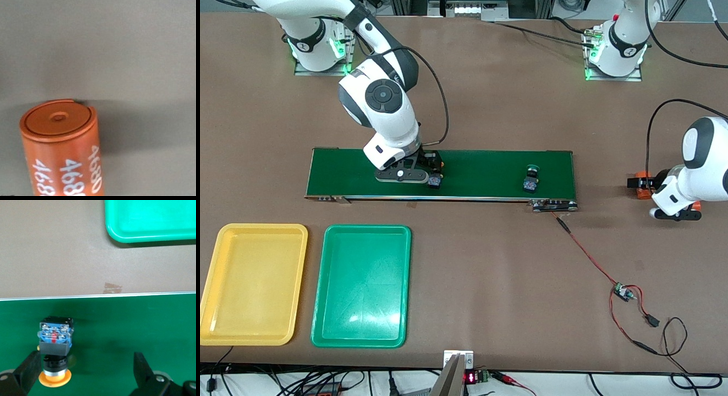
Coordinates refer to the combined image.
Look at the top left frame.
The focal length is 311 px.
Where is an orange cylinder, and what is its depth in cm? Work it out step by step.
Pixel: (63, 170)
Opposite edges: (30, 174), (101, 164)
Apparent size = sqrt((101 - 30)^2 + (174 - 164)^2) = 72 px
True size ≈ 4.2 cm
Depth = focal length * true size / apparent size = 311 * 4.2 / 72 = 18.1 cm
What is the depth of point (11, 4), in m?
0.175
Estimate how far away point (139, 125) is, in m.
0.216
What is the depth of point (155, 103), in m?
0.210
